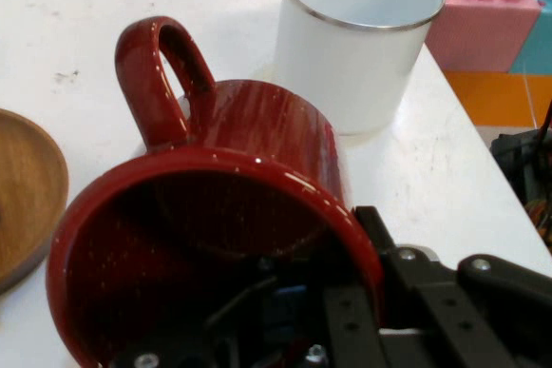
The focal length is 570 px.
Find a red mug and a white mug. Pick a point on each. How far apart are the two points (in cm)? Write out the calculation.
Red mug: pixel (149, 229), depth ≈ 19.3 cm
White mug: pixel (360, 4), depth ≈ 43.6 cm
Offset across the image ≈ 17.7 cm
Depth offset = 43.6 - 19.3 = 24.3 cm
Straight-line distance = √(offset across the image² + depth offset²) = √(17.7² + 24.3²) = 30.1 cm
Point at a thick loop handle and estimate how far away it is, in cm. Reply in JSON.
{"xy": [162, 123], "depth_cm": 14.0}
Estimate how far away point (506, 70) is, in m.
1.18
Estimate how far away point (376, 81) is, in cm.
37.9
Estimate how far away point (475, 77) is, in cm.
119.5
